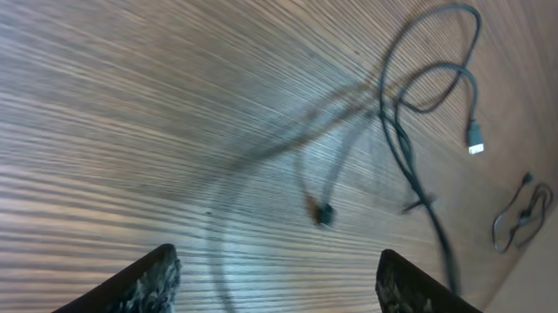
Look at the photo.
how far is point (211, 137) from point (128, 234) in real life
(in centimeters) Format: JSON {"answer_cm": 7.5}
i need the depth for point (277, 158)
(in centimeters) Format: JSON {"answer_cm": 21.4}
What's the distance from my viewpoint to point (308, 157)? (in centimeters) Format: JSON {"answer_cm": 22.9}
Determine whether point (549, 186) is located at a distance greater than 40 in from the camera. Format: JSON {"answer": false}
